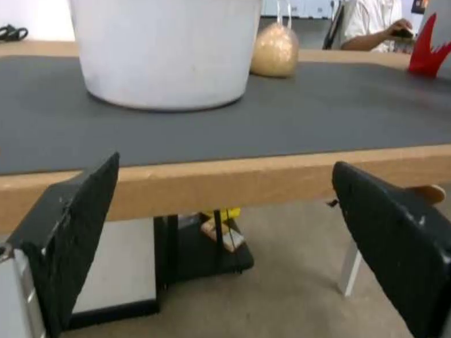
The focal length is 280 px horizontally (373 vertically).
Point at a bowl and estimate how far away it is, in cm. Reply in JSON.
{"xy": [160, 38], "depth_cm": 24.4}
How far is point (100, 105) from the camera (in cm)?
29.3
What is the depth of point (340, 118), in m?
0.308
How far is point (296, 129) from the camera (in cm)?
27.1
